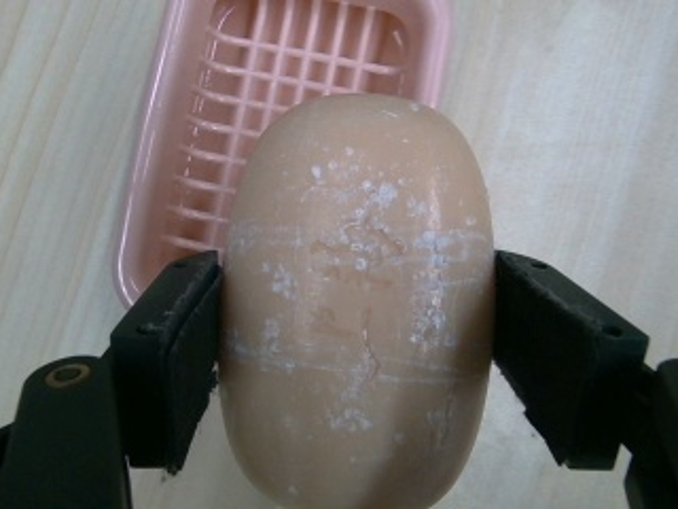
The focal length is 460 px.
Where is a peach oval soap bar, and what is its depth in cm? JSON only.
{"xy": [359, 291], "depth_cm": 7.8}
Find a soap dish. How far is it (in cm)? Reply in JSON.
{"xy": [255, 56], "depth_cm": 15.5}
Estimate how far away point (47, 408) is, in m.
0.059
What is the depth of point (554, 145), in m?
0.164
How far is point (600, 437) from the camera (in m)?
0.069
